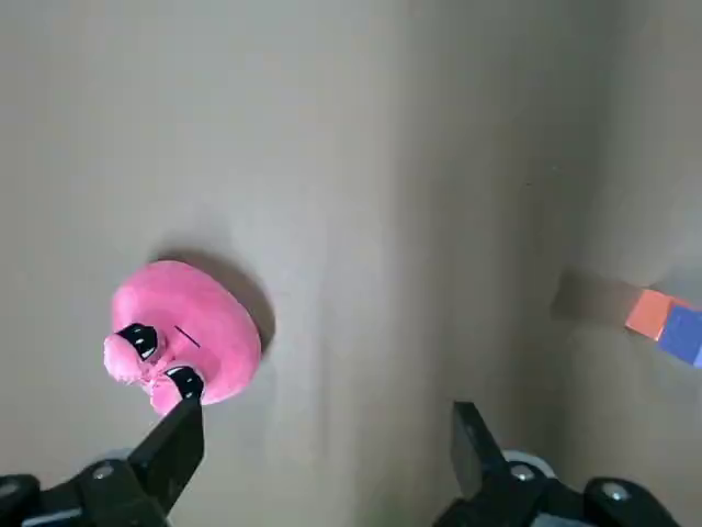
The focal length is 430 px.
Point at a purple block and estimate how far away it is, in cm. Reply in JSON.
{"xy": [681, 339], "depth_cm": 51.5}
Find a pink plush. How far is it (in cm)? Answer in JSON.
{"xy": [199, 328], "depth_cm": 48.3}
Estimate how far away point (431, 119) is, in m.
0.55
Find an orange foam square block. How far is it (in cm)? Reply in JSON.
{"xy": [647, 318], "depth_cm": 57.4}
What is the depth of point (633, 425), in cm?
64.5
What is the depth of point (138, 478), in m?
0.11
